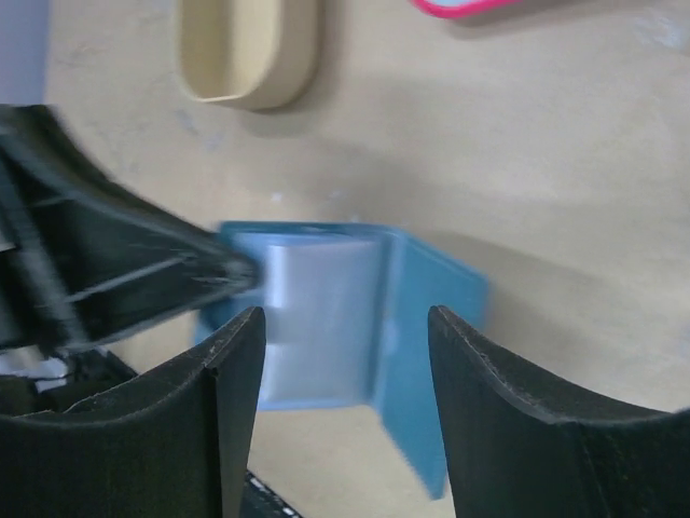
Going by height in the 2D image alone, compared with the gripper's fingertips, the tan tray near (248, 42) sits higher.
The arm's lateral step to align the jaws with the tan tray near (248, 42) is 2.9 inches to the left.
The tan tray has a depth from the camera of 13.6 inches.
